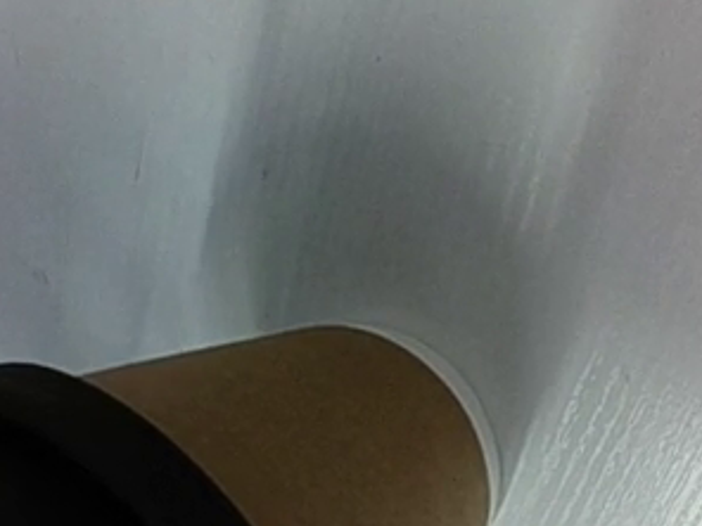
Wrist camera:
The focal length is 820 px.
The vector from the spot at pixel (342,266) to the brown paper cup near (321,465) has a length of 7 centimeters.
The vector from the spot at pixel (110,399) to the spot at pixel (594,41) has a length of 10 centimeters.
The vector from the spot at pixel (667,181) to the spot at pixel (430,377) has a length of 6 centimeters.
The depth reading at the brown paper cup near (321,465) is 11 centimeters.
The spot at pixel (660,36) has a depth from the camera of 13 centimeters.
